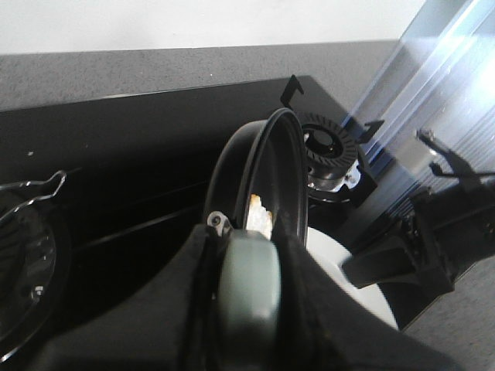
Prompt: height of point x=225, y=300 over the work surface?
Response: 25.6cm

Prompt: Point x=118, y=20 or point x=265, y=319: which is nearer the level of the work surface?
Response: Point x=118, y=20

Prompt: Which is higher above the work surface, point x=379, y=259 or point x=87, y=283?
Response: Point x=379, y=259

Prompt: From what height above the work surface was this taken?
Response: 34.0cm

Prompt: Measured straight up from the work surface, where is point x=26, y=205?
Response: 6.4cm

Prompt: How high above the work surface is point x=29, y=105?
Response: 0.0cm

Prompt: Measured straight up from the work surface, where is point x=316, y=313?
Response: 27.4cm

